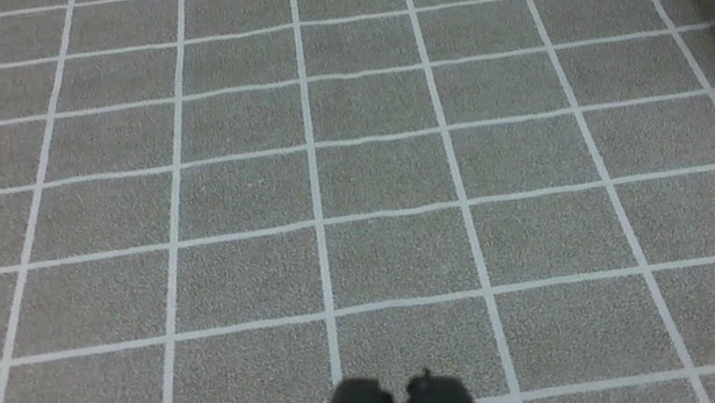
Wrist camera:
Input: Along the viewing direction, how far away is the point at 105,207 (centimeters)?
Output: 35.5 cm
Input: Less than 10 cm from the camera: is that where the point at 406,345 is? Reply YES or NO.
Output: NO
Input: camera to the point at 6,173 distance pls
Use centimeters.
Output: 37.2 cm
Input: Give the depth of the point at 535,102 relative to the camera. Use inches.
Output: 14.8 in
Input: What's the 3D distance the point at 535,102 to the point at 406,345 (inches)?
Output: 4.7 in
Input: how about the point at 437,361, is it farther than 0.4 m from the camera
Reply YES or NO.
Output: NO
